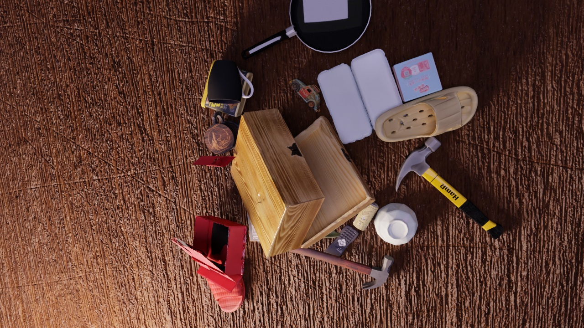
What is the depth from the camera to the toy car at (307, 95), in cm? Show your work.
Edges: (291, 80), (319, 110)
Actual size parallel to the image plane ≈ 10.8 cm
Apparent size = √((319 − 291)² + (110 − 80)²) = 41 px
Focal length ≈ 420 px
Depth = focal length × actual size ÷ apparent size = 420 × 10.8 ÷ 41 = 110.6 cm
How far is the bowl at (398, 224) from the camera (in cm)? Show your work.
Edges: (374, 224), (417, 224)
Actual size parallel to the image plane ≈ 11.8 cm
Apparent size = 417 − 374 = 43 px
Depth = focal length × actual size ÷ apparent size = 420 × 11.8 ÷ 43 = 115.3 cm
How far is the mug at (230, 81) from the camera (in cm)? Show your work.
Edges: (207, 87), (253, 87)
Actual size parallel to the image plane ≈ 11.7 cm
Apparent size = 253 − 207 = 46 px
Depth = focal length × actual size ÷ apparent size = 420 × 11.7 ÷ 46 = 106.8 cm
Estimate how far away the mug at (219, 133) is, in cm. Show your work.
Edges: (231, 121), (215, 154)
Actual size parallel to the image plane ≈ 9.9 cm
Apparent size = √((231 − 215)² + (154 − 121)²) = 37 px
Depth = focal length × actual size ÷ apparent size = 420 × 9.9 ÷ 37 = 112.4 cm
